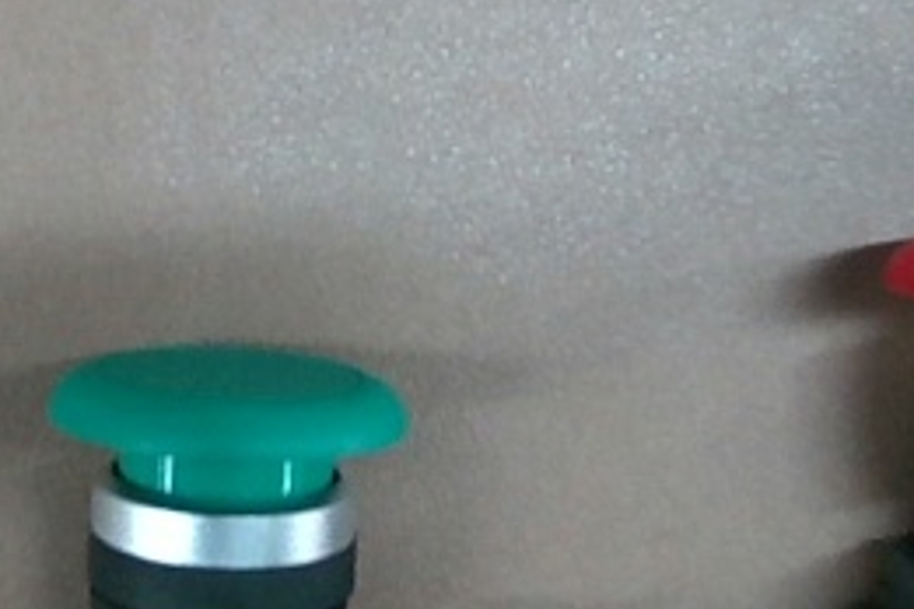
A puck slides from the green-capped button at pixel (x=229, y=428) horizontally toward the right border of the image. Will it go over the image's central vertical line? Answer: Yes.
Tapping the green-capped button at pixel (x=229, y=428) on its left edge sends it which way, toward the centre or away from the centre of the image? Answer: Toward the centre.
